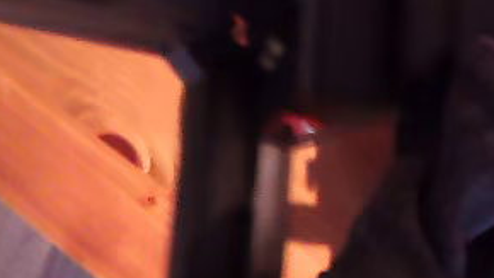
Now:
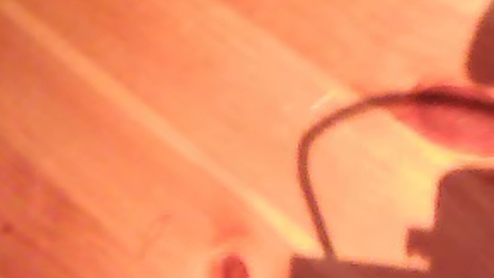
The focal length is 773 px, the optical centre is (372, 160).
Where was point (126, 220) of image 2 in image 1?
out of view
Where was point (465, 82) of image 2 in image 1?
out of view
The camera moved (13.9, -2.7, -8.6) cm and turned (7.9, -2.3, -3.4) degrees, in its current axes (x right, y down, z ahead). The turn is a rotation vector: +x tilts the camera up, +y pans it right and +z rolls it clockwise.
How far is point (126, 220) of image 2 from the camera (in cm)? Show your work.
In image 1: out of view, so can't triangulate
Depth by eye ~ 28.4 cm
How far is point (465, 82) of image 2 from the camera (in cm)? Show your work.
In image 1: out of view, so can't triangulate
Depth by eye ~ 23.1 cm
